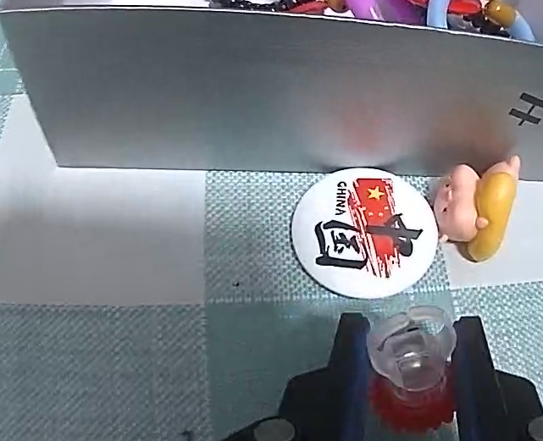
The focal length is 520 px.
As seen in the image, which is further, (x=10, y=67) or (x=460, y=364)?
(x=10, y=67)

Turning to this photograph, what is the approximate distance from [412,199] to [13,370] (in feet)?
0.42

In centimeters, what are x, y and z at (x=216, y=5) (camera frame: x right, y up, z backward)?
(-2.5, 8.3, -19.3)

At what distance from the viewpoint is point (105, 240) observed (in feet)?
0.48

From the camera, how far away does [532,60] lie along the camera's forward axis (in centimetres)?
11.4

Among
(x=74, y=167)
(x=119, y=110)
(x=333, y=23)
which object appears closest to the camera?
(x=333, y=23)

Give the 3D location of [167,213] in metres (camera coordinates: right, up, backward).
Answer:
(-0.031, 0.002, -0.153)

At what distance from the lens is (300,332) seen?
13.9cm

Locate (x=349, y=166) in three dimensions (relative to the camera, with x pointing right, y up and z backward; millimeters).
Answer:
(24, 17, -159)

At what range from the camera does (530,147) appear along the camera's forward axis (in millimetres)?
147

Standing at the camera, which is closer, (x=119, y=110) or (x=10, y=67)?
(x=119, y=110)

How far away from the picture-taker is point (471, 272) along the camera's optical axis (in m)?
0.15

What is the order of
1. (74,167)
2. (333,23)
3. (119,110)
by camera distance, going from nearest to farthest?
(333,23) → (119,110) → (74,167)

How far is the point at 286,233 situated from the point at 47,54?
0.272 feet

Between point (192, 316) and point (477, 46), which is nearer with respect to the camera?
point (477, 46)

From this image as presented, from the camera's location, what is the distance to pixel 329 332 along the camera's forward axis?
0.456 feet

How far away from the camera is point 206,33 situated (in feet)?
0.36

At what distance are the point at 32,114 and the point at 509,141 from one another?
15.8cm

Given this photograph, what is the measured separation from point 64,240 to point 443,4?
0.466 feet

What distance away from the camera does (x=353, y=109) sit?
13.4 cm

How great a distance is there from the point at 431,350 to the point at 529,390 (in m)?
0.03

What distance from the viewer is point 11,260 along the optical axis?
14.2 cm

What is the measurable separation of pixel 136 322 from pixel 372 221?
7.2 centimetres
